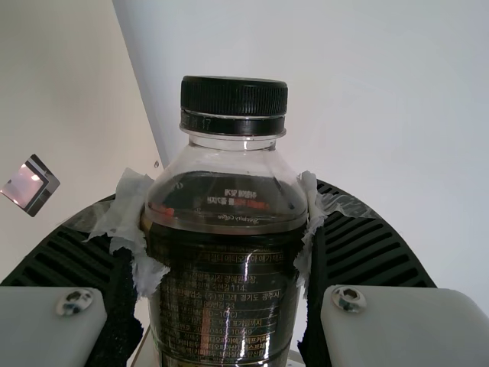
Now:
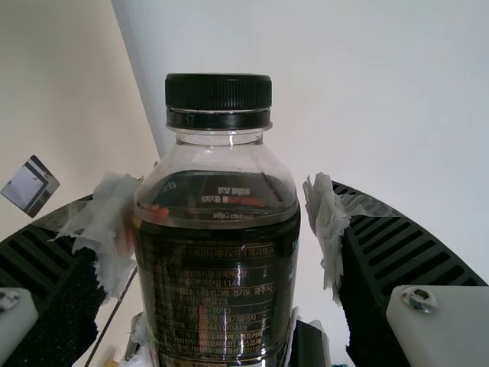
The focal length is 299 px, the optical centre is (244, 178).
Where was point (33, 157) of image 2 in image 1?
[33, 156]
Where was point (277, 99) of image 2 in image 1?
hidden
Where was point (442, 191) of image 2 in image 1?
[443, 190]
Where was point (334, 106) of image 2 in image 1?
[336, 104]
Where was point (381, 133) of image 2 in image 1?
[383, 131]
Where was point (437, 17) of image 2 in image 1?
[441, 14]
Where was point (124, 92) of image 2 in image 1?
[125, 89]
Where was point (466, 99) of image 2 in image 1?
[469, 97]
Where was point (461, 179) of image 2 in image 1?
[462, 177]
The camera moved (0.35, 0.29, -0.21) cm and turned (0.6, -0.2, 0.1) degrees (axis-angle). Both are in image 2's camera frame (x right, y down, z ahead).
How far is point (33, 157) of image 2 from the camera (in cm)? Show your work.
Match in image 1: (33, 156)
Lens distortion: small
With the camera's turn undone = (33, 156) rotated by (-0.6, 0.2, -0.1) degrees = (35, 160)
Parallax in y = 160 − 157 = 3 px, too small to triangulate
Depth by eye ≈ 32.8 cm
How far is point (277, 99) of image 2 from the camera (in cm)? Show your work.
Match in image 1: hidden, so can't triangulate
Depth by eye ≈ 46.8 cm
